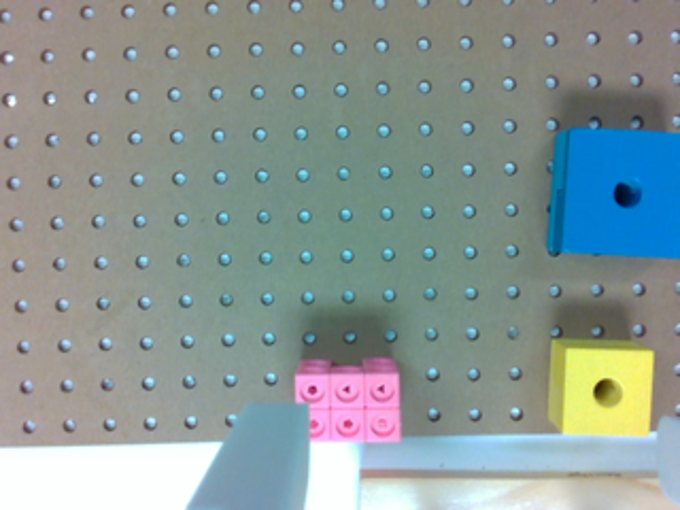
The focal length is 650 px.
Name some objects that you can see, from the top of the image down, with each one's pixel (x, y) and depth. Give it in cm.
blue block: [615, 192]; 38.0 cm
pink toy block: [381, 375]; 36.2 cm
pink toy block: [311, 375]; 36.3 cm
pink toy block: [347, 381]; 36.2 cm
yellow block: [598, 387]; 38.6 cm
pink toy block: [319, 419]; 36.2 cm
pink toy block: [347, 423]; 36.4 cm
pink toy block: [381, 423]; 36.3 cm

